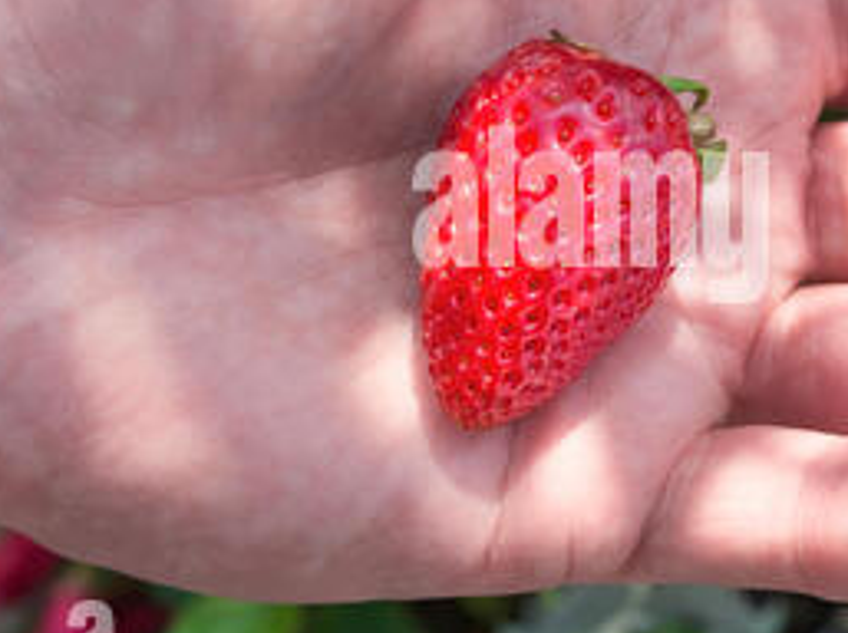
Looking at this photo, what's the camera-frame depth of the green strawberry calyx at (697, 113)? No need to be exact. The depth is 36cm.
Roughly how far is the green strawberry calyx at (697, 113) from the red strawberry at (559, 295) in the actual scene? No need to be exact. They're about 4cm apart.
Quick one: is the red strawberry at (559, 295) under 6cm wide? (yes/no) yes
